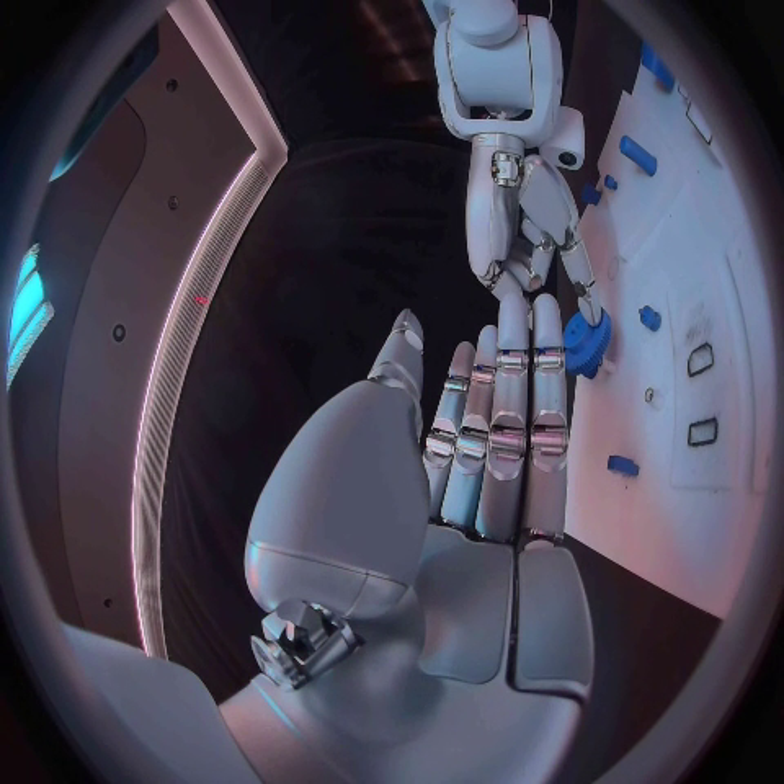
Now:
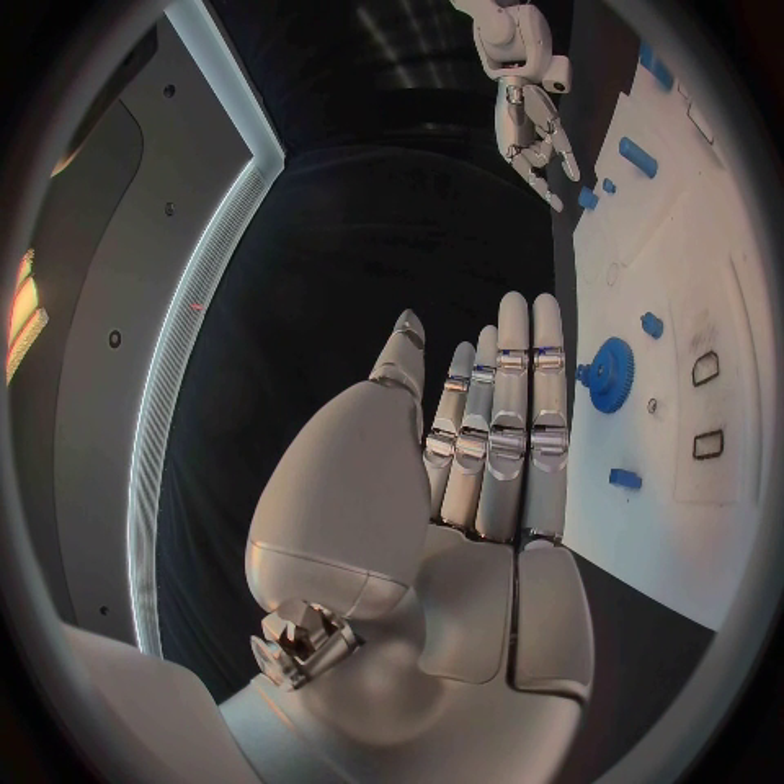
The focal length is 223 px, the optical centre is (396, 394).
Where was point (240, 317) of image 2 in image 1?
[244, 310]
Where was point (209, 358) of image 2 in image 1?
[213, 351]
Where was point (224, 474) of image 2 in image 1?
[228, 465]
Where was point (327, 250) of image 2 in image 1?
[331, 243]
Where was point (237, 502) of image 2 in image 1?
[241, 493]
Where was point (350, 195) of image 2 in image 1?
[353, 188]
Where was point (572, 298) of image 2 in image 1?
[573, 292]
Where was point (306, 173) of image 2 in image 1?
[309, 167]
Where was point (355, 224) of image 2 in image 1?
[358, 217]
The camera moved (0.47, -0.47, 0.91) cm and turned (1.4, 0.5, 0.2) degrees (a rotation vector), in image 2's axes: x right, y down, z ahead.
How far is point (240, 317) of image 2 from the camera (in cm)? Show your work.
Match in image 1: (244, 310)
Lens distortion: too large to triangulate
Estimated depth: about 85.5 cm
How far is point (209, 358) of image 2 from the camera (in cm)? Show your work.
Match in image 1: (213, 351)
Lens distortion: too large to triangulate
Estimated depth: about 87.0 cm
